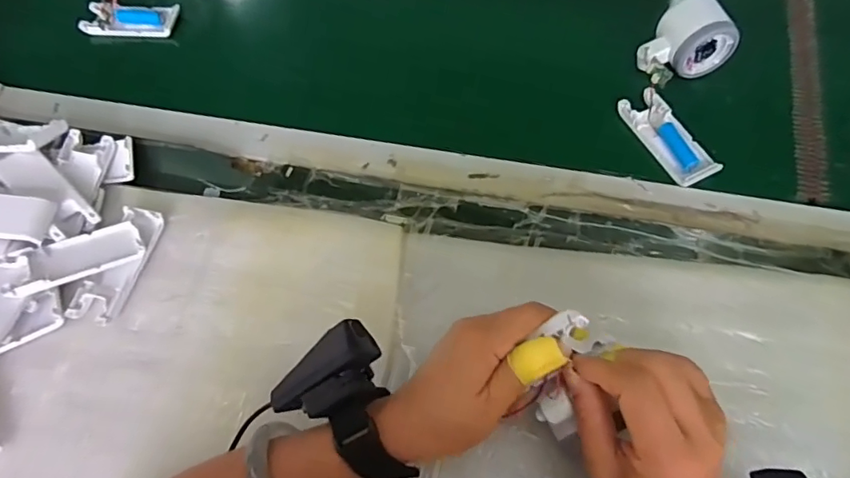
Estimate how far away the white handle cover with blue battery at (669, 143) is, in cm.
47.9
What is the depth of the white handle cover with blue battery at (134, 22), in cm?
57.8
